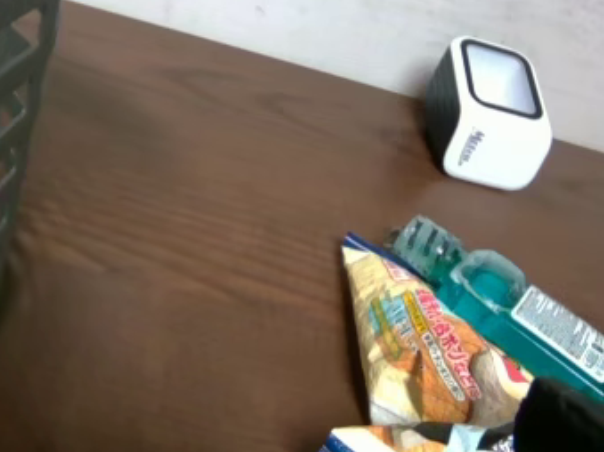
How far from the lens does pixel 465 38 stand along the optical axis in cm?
54.4

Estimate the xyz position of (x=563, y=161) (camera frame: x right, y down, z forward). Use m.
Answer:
(0.269, -0.068, 0.634)

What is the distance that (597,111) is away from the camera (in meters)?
0.655

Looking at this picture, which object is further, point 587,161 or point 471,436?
point 587,161

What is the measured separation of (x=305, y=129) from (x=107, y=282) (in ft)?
0.823

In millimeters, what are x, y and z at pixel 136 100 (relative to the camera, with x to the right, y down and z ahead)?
(-131, -99, 440)

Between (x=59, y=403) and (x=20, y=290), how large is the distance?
0.065 meters

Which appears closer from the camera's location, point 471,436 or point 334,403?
point 471,436

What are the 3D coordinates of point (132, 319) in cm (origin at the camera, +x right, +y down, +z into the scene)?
(-8.7, 4.8, 28.9)

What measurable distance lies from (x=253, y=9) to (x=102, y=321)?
0.385 metres

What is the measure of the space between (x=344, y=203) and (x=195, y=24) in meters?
0.265

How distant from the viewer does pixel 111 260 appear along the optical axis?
1.020 feet

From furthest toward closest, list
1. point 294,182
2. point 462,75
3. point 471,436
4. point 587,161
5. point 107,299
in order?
point 587,161 > point 462,75 > point 294,182 > point 107,299 > point 471,436

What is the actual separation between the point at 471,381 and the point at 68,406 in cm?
18.3

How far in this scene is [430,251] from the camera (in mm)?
373

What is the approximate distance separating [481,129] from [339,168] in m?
0.123

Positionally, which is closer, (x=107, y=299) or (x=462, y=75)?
(x=107, y=299)

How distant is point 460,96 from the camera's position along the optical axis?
0.496 meters

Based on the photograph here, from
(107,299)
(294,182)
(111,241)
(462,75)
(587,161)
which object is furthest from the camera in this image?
(587,161)

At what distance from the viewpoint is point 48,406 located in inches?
9.41

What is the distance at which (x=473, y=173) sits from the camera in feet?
1.697

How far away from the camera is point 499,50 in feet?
1.803

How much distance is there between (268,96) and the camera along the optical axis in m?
0.517
